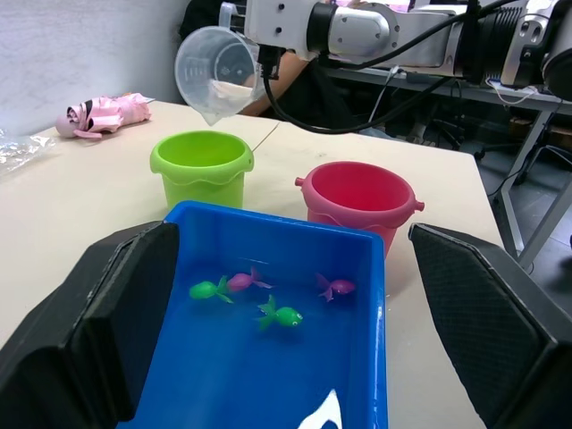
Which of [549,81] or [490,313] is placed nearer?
[490,313]

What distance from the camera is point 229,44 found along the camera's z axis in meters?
0.363

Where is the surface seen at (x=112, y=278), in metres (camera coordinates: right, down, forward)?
(-0.031, 0.012, 0.065)

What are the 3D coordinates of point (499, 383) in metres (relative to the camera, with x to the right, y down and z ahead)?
(0.040, 0.031, 0.064)

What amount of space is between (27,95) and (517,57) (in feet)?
2.478

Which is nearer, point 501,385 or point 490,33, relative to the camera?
point 501,385

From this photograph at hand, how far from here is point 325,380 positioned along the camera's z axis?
0.263 m

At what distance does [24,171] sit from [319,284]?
1.634 feet

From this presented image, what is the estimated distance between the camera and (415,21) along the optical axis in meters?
0.288

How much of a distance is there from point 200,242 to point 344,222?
139 millimetres

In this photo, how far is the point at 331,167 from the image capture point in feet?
1.260

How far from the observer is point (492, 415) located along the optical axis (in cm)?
6.6

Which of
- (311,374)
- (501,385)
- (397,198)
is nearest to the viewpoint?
(501,385)

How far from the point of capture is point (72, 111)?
620mm

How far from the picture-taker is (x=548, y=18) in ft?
0.846

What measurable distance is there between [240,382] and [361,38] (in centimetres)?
29.7

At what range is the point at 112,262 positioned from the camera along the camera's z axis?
6.8 cm
